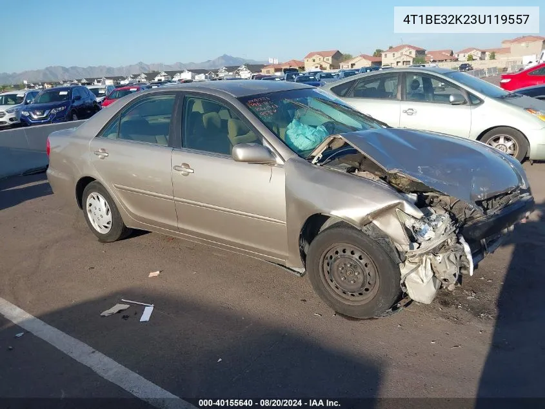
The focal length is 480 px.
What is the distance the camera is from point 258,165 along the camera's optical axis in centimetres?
388

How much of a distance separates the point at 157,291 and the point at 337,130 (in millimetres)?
2165

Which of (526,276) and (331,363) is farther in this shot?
(526,276)

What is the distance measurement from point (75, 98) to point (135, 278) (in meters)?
16.2

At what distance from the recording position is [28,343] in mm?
3486

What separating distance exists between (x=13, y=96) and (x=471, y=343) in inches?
952

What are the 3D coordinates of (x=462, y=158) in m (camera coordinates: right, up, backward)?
(1.53, 0.37, -3.85)

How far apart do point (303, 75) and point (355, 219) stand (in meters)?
29.4

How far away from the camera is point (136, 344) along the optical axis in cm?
341

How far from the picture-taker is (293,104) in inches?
174

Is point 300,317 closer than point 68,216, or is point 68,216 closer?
point 300,317

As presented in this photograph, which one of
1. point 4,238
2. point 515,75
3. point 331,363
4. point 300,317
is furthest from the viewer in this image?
point 515,75

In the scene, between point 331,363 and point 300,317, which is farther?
point 300,317

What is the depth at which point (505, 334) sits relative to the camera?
10.8 ft

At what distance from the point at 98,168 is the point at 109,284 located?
1.34m

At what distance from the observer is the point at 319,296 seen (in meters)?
3.81

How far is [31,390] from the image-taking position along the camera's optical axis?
2.96 meters

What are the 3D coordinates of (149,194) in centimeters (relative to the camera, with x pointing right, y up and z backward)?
(-120, 10, -466)

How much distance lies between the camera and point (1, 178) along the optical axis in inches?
374

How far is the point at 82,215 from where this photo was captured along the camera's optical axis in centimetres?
659

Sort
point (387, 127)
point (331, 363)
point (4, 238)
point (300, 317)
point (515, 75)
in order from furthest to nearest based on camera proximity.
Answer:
point (515, 75)
point (4, 238)
point (387, 127)
point (300, 317)
point (331, 363)

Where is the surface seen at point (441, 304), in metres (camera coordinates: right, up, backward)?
(1.33, -0.79, -3.76)

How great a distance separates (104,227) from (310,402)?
3471 millimetres
